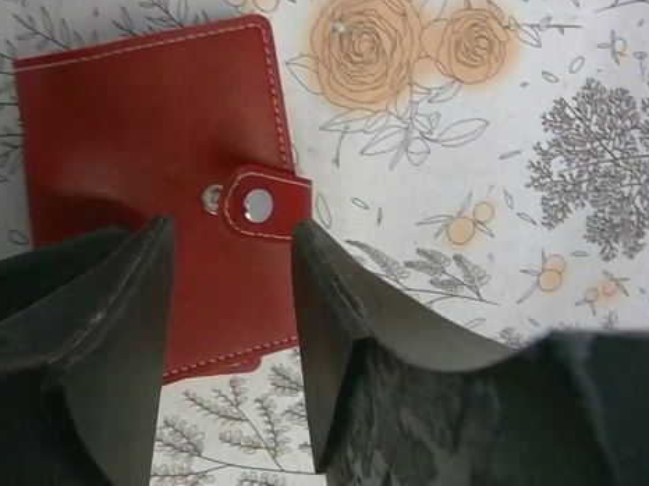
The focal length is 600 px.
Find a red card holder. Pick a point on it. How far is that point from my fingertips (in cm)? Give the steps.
Where the fingertips would meet: pixel (232, 232), depth ≈ 14.9 cm
Red card holder: pixel (153, 120), depth ≈ 17.4 cm
Ahead = object depth - fingertip depth = 17.4 - 14.9 = 2.5 cm
Right of the fingertips ≈ -2.3 cm
Down from the fingertips ≈ -2.9 cm
Straight-line distance = sqrt(ahead^2 + right^2 + down^2) = sqrt(2.5^2 + (-2.3)^2 + (-2.9)^2) = 4.5 cm
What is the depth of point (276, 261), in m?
0.19
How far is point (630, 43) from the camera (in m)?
0.23
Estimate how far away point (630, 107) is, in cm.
23.1
